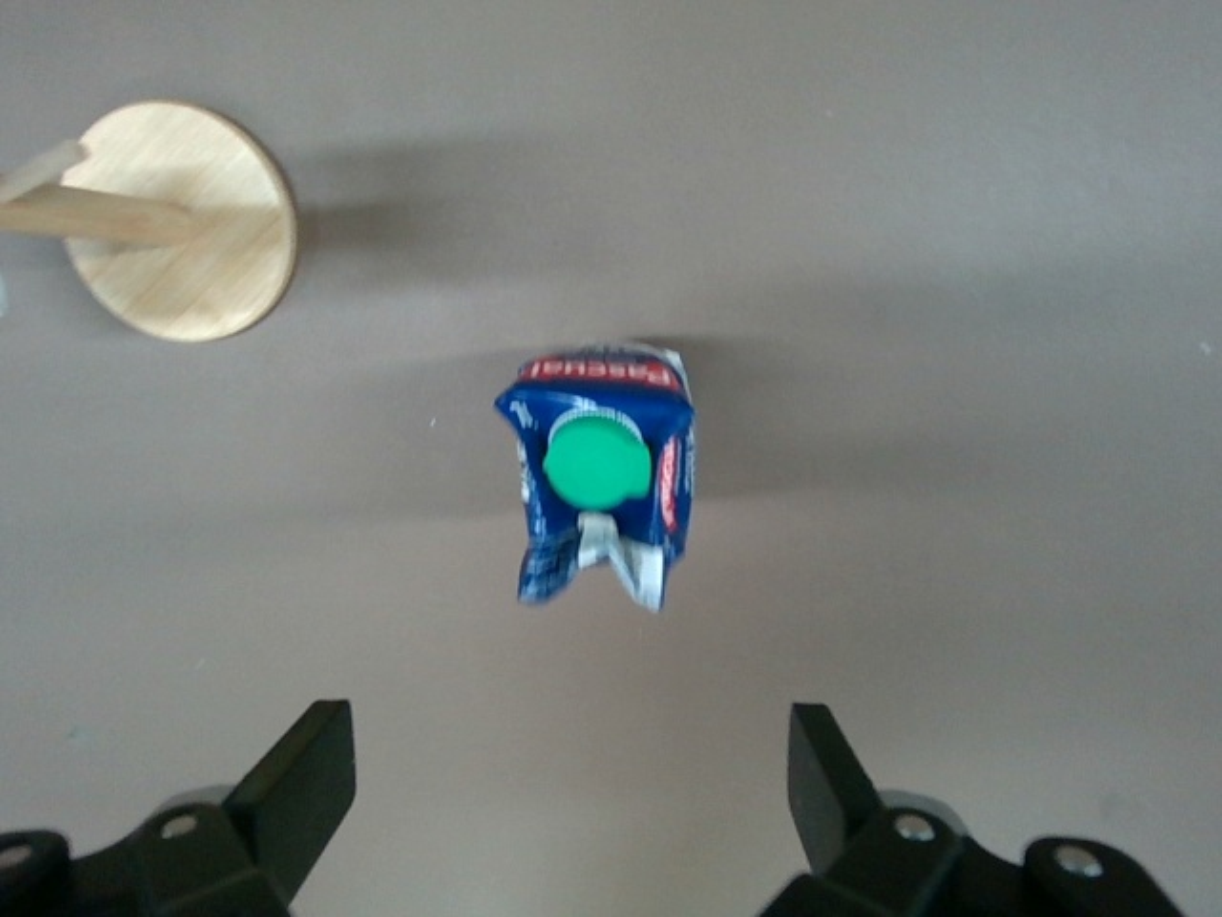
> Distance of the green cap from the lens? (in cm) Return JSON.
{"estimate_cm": 24.6}
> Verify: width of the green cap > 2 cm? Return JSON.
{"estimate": true}
